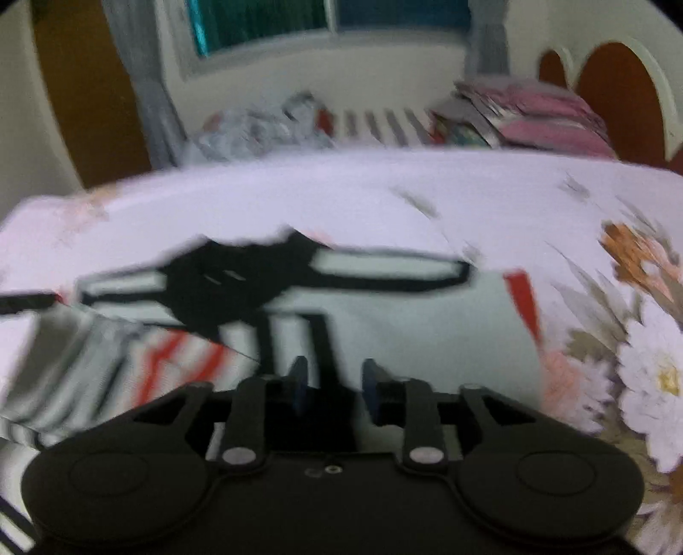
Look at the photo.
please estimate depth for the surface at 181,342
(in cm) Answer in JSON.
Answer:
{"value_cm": 21.5}
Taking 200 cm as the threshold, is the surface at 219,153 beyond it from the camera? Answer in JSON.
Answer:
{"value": false}
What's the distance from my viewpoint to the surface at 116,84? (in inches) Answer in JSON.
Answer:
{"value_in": 52.2}
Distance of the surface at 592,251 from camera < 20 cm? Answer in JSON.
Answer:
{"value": false}
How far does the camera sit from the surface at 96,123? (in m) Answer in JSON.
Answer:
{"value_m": 1.492}
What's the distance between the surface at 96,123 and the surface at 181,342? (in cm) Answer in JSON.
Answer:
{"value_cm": 234.0}
